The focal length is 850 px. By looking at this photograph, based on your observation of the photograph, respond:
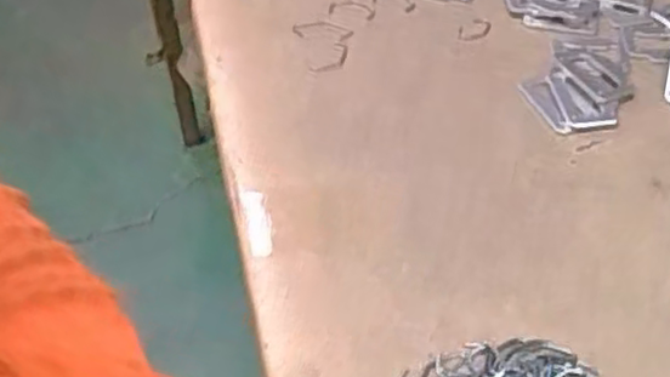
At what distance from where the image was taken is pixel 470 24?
0.59m

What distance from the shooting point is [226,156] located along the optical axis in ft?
1.64

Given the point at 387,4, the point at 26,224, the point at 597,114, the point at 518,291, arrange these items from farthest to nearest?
1. the point at 387,4
2. the point at 597,114
3. the point at 518,291
4. the point at 26,224

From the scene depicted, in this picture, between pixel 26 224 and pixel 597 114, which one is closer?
pixel 26 224

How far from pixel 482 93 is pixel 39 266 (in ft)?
1.06

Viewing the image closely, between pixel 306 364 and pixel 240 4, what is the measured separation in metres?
0.31

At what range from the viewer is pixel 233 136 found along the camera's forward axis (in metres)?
0.52

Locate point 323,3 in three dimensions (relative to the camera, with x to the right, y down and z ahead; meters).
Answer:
(-0.007, -0.131, 0.606)

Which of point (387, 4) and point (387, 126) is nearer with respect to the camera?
point (387, 126)

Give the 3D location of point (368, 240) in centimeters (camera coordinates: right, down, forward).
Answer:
(1.9, 2.8, 45.9)

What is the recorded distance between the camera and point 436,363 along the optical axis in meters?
0.40

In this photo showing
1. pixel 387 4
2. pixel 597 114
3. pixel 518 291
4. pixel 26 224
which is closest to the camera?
pixel 26 224

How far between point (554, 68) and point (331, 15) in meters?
0.16

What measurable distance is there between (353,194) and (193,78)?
29.9 centimetres

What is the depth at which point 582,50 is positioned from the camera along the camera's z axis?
0.56 m

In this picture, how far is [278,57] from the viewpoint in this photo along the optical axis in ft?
1.89

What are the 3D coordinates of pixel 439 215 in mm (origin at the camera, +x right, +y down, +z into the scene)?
(59, 15, 469)

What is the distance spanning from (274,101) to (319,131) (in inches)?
1.53

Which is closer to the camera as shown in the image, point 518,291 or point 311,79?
point 518,291

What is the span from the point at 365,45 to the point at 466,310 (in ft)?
0.77

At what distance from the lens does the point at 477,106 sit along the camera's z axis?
0.54m

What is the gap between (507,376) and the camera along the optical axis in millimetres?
387

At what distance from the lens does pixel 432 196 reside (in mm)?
481
